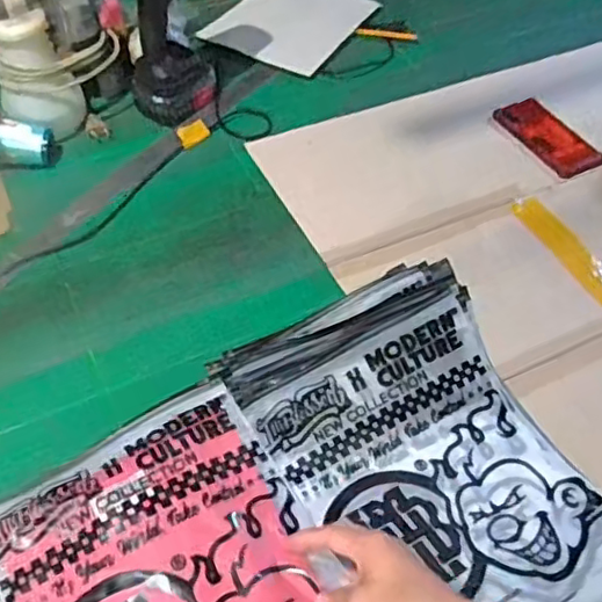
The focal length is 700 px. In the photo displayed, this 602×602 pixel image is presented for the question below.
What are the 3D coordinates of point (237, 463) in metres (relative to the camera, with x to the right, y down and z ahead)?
(-0.056, 0.143, 0.607)

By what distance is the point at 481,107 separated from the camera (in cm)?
105.6

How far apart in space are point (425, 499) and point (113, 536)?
0.926 ft

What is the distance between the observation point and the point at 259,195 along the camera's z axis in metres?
0.94

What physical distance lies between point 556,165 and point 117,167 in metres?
0.60

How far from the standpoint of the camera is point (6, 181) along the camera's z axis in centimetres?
92.9

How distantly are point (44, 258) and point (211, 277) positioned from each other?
8.27 inches

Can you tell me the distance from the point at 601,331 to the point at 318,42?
0.64 meters

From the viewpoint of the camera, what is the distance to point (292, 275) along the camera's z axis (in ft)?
2.78

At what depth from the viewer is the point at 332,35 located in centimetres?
115.1

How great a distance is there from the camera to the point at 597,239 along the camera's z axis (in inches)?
35.93

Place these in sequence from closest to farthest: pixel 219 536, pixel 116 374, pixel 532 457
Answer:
1. pixel 219 536
2. pixel 532 457
3. pixel 116 374

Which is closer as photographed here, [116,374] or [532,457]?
[532,457]

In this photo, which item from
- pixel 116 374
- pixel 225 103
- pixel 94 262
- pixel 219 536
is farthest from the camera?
pixel 225 103

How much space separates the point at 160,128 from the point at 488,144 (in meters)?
0.47

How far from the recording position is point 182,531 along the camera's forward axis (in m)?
0.56

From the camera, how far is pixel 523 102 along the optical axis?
41.81 inches

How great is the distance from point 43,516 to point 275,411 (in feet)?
0.74

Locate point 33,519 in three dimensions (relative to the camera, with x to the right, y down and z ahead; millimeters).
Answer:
(-220, 180, 567)

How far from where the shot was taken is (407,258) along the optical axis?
90.0cm

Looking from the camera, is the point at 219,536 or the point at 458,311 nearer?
the point at 219,536

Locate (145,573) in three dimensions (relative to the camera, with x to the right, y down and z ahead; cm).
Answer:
(-12.1, 21.2, 53.5)

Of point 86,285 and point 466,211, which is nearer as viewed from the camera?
point 86,285
